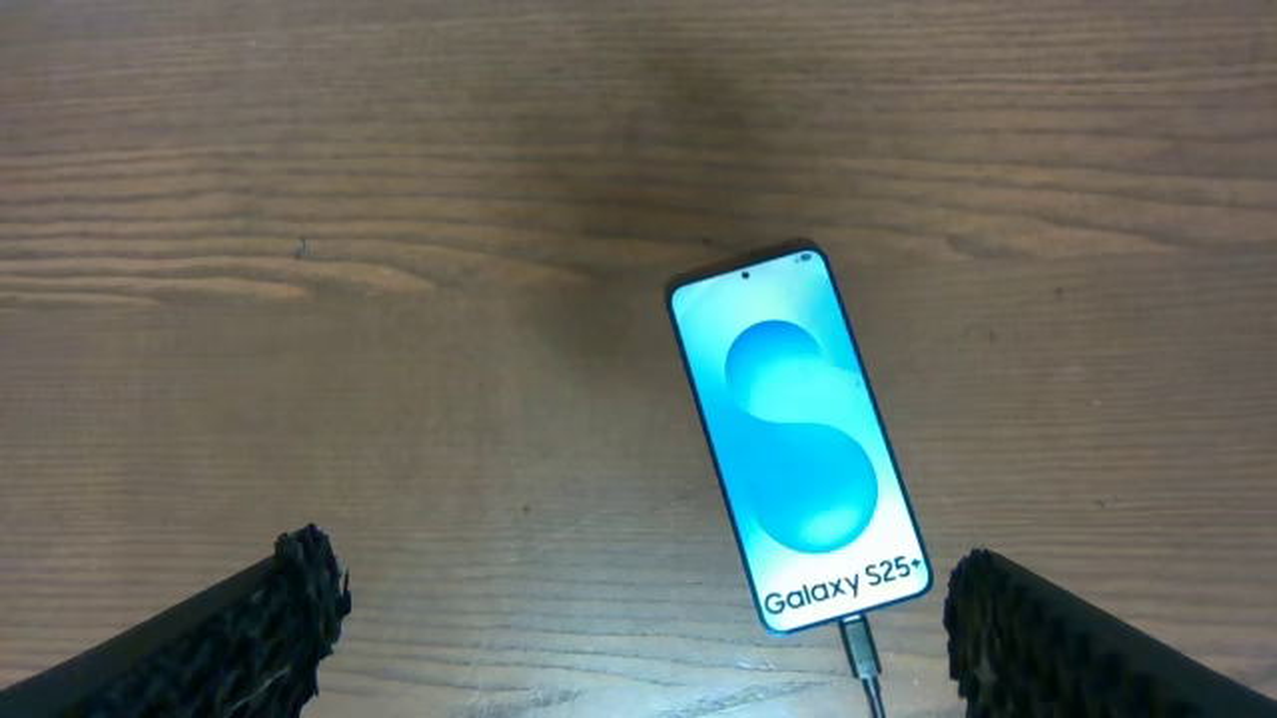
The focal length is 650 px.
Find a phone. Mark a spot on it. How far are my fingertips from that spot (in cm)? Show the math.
Where the fingertips would meet: at (637, 589), depth ≈ 9.5 cm
Phone: at (795, 435), depth ≈ 28.1 cm
Ahead = object depth − fingertip depth = 28.1 − 9.5 = 18.6 cm
Right of the fingertips ≈ 6.6 cm
Down from the fingertips ≈ -0.1 cm
Distance = √(ahead² + right² + down²) = √(18.6² + 6.6² + (-0.1)²) = 19.7 cm
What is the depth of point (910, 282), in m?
0.300
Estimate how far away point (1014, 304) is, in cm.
29.6
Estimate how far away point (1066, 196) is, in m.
0.303
